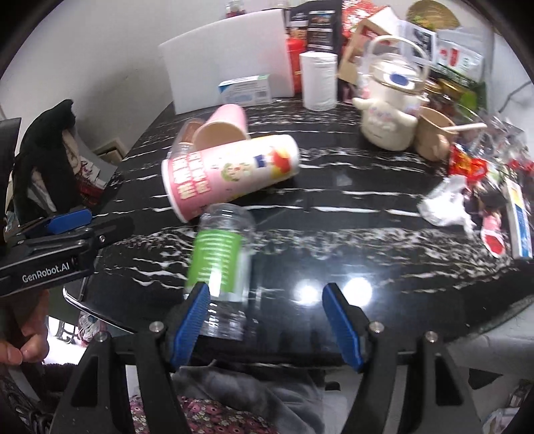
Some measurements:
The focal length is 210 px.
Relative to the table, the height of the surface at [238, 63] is 11.3 centimeters.
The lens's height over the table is 21.1 centimeters.
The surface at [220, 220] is 5.9 centimeters above the table.
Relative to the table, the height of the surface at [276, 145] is 6.3 centimeters.
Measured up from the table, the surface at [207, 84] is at 7.1 centimeters.
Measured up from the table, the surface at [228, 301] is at 4.4 centimeters.
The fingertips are 8.3 centimeters off the table.
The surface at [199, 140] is 6.6 centimeters above the table.
